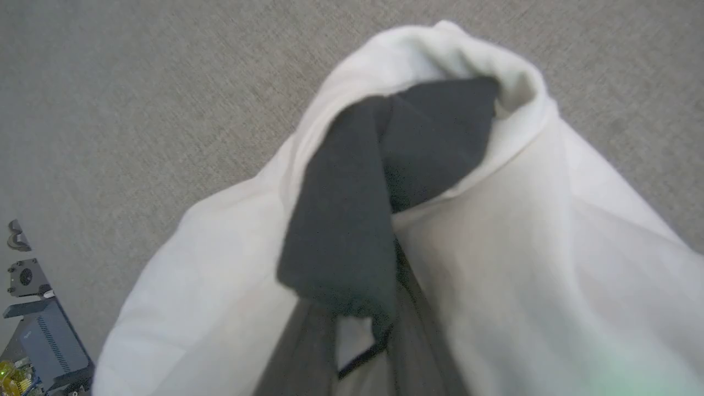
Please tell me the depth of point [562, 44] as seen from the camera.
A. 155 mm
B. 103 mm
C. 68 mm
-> B
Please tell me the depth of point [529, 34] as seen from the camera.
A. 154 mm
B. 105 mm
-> B
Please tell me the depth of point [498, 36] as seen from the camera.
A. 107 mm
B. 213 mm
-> A
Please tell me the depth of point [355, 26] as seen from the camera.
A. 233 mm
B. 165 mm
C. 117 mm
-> C
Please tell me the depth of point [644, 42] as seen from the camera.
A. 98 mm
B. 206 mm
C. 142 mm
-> A
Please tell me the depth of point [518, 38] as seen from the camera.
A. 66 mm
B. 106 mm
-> B
